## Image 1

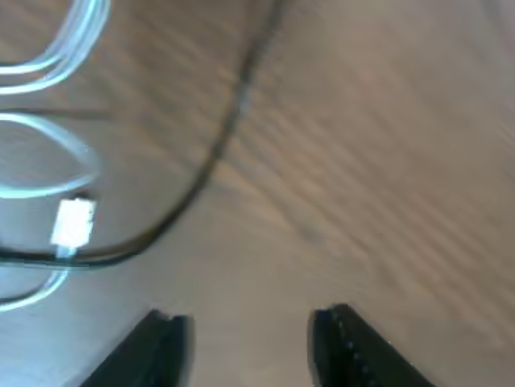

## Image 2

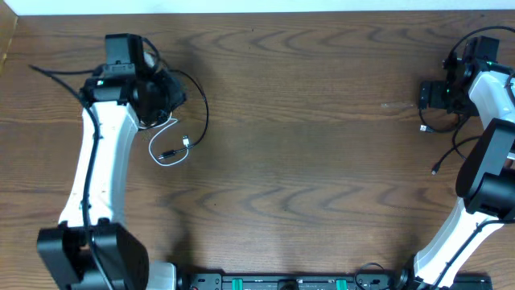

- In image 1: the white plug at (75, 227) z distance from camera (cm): 24
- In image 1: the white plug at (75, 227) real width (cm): 2
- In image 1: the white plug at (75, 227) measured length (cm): 3
